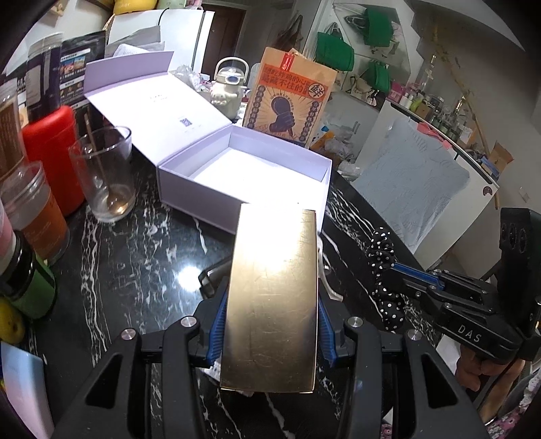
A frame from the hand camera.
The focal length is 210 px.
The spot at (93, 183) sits 170 millimeters from the camera.
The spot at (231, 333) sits 85 millimeters from the camera.
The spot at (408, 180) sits 736 millimeters from the camera.
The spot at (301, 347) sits 85 millimeters from the camera.
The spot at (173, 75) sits 335 millimeters from the camera.
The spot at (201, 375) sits 145 millimeters from the camera.
